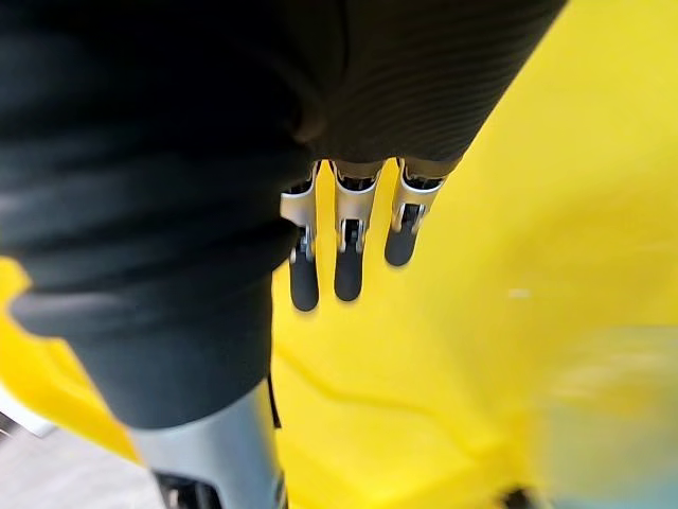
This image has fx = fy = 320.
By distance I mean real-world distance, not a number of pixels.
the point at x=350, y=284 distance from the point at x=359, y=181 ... 62 mm
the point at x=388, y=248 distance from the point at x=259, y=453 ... 105 mm
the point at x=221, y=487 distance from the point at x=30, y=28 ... 86 mm
